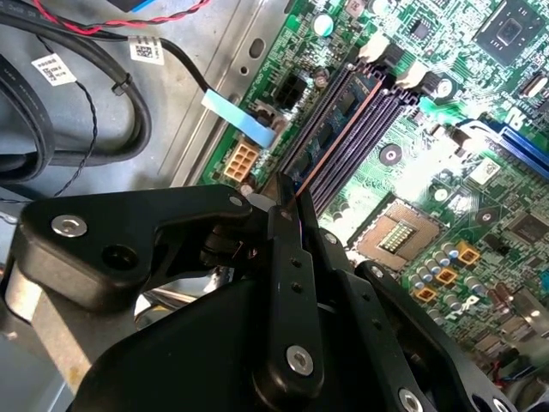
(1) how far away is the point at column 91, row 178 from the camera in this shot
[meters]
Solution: 0.196 meters
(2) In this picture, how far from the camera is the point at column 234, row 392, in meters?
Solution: 0.060 meters
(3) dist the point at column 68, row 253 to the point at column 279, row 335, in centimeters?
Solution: 4.3 centimeters
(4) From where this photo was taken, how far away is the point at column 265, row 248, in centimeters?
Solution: 10.1 centimeters
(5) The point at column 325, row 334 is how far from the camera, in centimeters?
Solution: 8.2 centimeters
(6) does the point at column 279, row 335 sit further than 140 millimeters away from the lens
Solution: no
